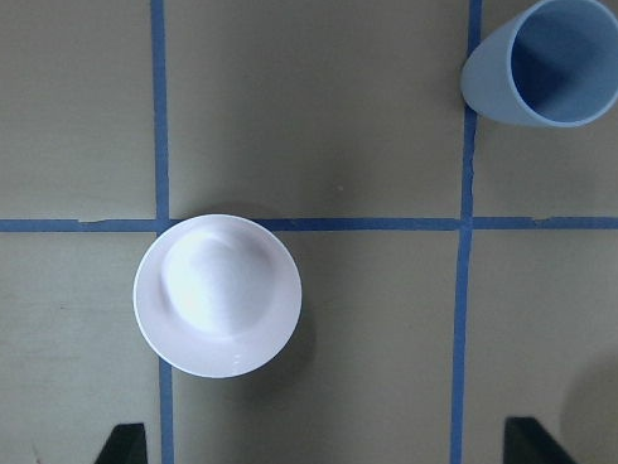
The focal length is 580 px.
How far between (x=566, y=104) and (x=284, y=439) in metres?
0.330

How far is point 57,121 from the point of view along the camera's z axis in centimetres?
42.4

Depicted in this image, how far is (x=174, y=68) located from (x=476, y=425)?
37.7cm

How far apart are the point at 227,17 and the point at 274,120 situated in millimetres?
83

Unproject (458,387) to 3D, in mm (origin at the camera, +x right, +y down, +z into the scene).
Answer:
(123, 129, 493)

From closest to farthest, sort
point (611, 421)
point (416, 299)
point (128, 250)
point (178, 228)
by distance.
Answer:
point (178, 228), point (128, 250), point (416, 299), point (611, 421)

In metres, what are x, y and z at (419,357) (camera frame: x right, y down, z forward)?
(0.090, 0.102, 0.485)

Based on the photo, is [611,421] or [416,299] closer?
[416,299]

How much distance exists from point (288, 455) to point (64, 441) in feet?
0.588

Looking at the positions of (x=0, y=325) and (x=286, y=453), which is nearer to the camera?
(x=0, y=325)

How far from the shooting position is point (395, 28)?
446 millimetres

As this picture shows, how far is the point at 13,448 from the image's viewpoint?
45.3 centimetres

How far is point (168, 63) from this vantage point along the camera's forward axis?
428mm

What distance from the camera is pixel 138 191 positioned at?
43.8 centimetres

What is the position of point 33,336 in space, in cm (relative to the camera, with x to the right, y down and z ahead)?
(-21.3, 8.1, 44.3)

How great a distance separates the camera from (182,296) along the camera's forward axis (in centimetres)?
45.0

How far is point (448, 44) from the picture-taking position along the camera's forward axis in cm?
45.3

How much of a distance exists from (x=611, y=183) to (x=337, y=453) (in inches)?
12.30

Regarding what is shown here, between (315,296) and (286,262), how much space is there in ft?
0.176

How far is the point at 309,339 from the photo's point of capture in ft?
1.546

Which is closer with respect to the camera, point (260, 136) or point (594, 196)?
point (260, 136)

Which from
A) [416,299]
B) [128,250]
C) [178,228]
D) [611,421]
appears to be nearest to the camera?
[178,228]

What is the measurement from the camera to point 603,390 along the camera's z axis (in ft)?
1.674
